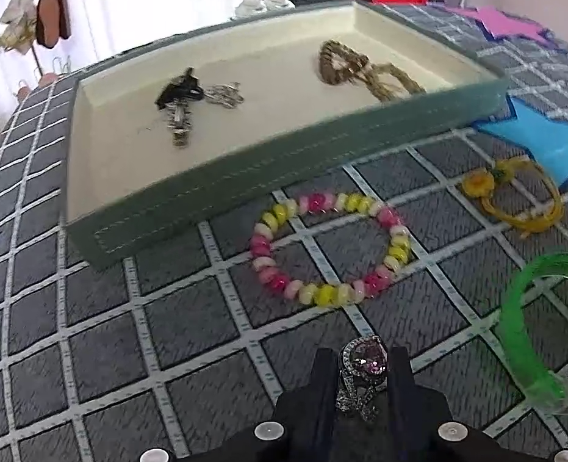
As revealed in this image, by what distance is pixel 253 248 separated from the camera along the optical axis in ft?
0.558

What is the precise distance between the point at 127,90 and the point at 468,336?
0.327 meters

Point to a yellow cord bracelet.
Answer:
[521, 199]

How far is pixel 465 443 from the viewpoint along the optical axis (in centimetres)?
6.2

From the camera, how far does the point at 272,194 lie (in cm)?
20.1

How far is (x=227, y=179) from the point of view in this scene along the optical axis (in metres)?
0.179

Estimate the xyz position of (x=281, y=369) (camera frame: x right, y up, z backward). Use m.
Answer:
(-0.002, -0.052, -0.137)

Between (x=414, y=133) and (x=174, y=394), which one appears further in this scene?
(x=414, y=133)

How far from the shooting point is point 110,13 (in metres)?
1.412

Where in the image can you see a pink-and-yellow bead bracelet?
(330, 242)

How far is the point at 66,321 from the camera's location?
161 mm

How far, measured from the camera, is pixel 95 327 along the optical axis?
0.157 metres

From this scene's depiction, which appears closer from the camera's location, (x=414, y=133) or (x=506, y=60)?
(x=414, y=133)

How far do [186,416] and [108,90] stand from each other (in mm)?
288

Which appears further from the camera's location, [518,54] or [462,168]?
[518,54]

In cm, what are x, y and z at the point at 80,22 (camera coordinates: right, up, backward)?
(-100.2, 96.4, -137.7)

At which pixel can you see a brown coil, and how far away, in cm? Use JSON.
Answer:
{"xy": [344, 65], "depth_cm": 27.3}

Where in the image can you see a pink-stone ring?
[365, 361]

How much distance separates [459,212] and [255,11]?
1.651 metres

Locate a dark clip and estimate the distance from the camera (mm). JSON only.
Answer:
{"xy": [179, 93], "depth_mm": 265}

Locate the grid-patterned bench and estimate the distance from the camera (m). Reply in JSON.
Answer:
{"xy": [54, 364], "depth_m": 0.146}

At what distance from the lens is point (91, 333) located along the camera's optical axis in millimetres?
155

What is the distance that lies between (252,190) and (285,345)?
0.083 meters
